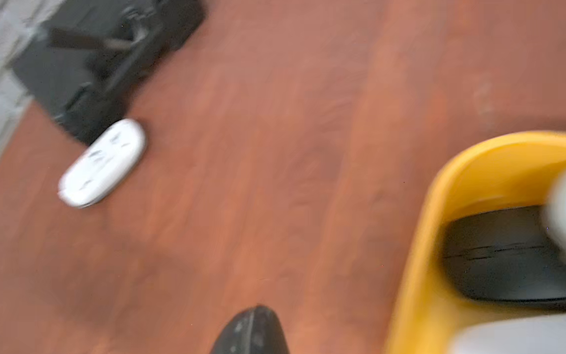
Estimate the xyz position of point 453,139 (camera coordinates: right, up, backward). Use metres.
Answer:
(0.138, 0.027, -0.291)

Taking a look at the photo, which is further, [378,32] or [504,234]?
[378,32]

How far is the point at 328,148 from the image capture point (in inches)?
12.61

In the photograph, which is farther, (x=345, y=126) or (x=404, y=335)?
(x=345, y=126)

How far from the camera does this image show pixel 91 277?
0.331 meters

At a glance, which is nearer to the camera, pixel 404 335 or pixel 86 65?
pixel 404 335

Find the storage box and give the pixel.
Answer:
(410, 336)

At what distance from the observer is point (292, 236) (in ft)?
0.954

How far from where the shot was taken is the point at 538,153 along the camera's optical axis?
21.1cm

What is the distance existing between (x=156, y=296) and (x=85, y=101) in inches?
9.16

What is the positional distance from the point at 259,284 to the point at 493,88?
0.816 feet

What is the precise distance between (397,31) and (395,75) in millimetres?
51

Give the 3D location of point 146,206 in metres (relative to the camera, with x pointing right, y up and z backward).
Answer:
(-0.150, -0.031, -0.351)

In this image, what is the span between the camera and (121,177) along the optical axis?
374 mm

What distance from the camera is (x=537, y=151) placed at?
21.0 cm

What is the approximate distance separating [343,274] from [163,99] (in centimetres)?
29.6

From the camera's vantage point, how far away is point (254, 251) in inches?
11.59

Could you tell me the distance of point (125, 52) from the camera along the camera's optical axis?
421mm
